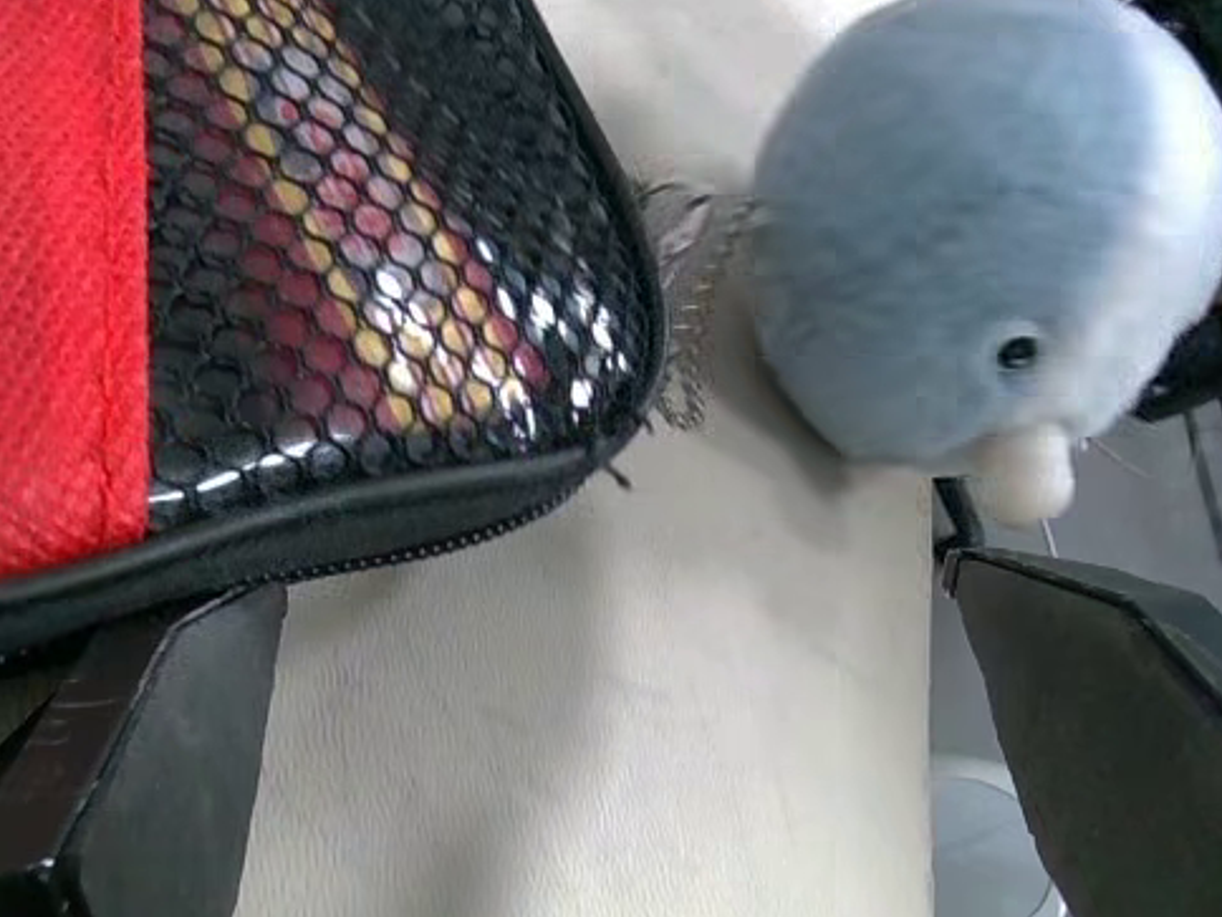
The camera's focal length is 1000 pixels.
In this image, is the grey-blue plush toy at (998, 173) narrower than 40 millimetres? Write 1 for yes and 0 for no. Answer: 0
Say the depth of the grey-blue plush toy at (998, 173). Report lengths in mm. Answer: 134 millimetres
